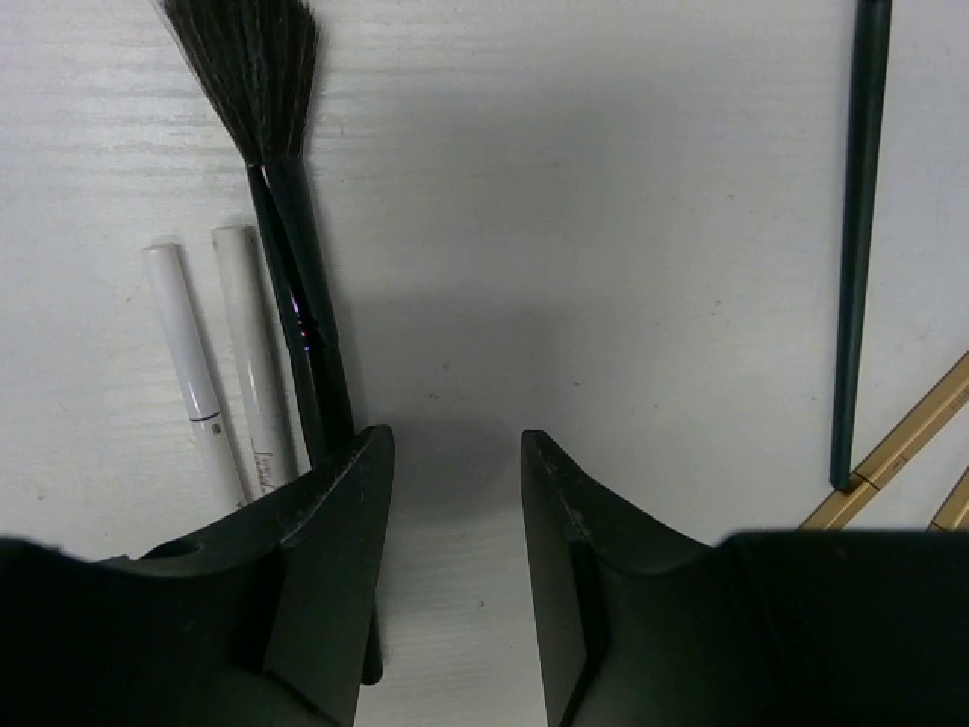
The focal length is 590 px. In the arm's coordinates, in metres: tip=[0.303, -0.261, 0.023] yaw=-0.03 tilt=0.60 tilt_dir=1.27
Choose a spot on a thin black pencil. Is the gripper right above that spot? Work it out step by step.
Thin black pencil: at (872, 26)
Where the gripper would land: (453, 434)
Error right in the picture ≈ 0.097 m
Error up in the picture ≈ 0.097 m
Picture right, in the arm's axes = (cos(yaw), sin(yaw)) = (cos(-0.03), sin(-0.03)) = (1.000, -0.030)
Picture up, in the arm's axes = (-sin(yaw), cos(yaw)) = (0.030, 1.000)
Move = error right * picture right + error up * picture up = 0.097 * (1.000, -0.030) + 0.097 * (0.030, 1.000) = (0.100, 0.094) m
Target = tip + move = (0.303, -0.261) + (0.100, 0.094) = (0.403, -0.167) m
Distance to move = sqrt(0.100^2 + 0.094^2) = 0.137 m
Lined up (within 0.02 m)? 0.137 >= 0.02, so no
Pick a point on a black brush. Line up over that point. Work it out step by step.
Black brush: at (250, 49)
Where the gripper would land: (453, 434)
Error right in the picture ≈ -0.040 m
Error up in the picture ≈ 0.088 m
Picture right, in the arm's axes = (cos(yaw), sin(yaw)) = (cos(-0.03), sin(-0.03)) = (1.000, -0.030)
Picture up, in the arm's axes = (-sin(yaw), cos(yaw)) = (0.030, 1.000)
Move = error right * picture right + error up * picture up = -0.040 * (1.000, -0.030) + 0.088 * (0.030, 1.000) = (-0.037, 0.089) m
Target = tip + move = (0.303, -0.261) + (-0.037, 0.089) = (0.266, -0.172) m
Distance to move = sqrt((-0.037)^2 + 0.089^2) = 0.096 m
Lined up before the move (within 0.02 m)? 0.096 >= 0.02, so no
